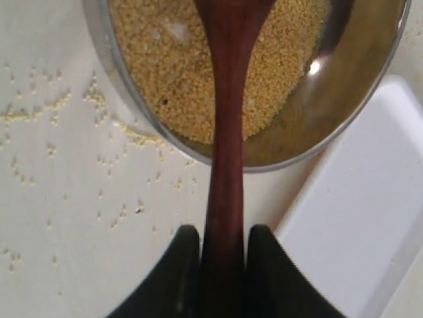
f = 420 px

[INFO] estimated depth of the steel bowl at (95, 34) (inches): 5
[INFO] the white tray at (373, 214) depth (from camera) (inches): 14
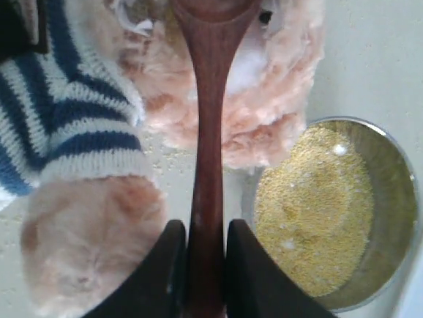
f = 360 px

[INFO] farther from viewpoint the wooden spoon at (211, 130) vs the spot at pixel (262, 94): spot at pixel (262, 94)
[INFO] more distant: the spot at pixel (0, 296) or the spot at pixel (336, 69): spot at pixel (336, 69)
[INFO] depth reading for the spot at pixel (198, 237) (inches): 4
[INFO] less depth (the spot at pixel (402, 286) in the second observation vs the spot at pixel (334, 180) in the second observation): spot at pixel (334, 180) in the second observation
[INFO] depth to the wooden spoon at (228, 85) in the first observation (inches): 4
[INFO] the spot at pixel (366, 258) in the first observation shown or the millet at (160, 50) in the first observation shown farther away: spot at pixel (366, 258) in the first observation shown
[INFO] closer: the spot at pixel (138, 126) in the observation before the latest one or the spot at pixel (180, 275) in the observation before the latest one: spot at pixel (180, 275) in the observation before the latest one
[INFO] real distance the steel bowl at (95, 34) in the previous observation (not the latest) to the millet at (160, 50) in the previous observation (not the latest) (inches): 1
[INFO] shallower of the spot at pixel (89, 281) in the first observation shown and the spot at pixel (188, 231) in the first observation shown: spot at pixel (188, 231) in the first observation shown
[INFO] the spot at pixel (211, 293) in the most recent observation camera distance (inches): 4
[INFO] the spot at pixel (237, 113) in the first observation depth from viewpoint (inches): 4
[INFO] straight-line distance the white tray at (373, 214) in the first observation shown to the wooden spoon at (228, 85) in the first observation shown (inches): 11
